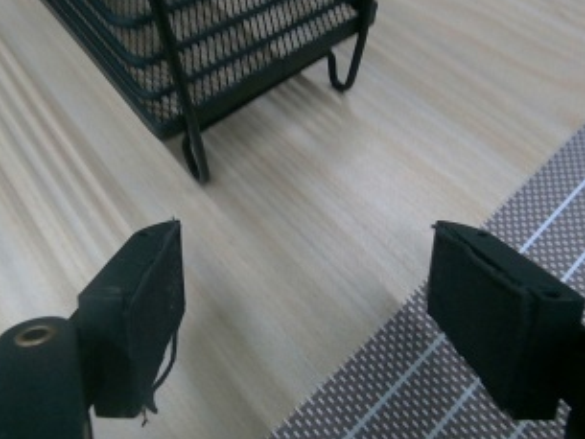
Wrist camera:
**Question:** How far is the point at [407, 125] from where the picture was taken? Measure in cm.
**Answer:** about 14.8 cm

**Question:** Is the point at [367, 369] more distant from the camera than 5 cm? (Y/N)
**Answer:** Y

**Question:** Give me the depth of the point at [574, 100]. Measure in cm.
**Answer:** about 15.6 cm

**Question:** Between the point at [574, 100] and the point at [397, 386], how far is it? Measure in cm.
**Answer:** about 12.4 cm

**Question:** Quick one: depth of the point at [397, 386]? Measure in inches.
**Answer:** about 4.1 in

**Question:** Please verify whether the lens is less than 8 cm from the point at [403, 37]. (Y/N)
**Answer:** N

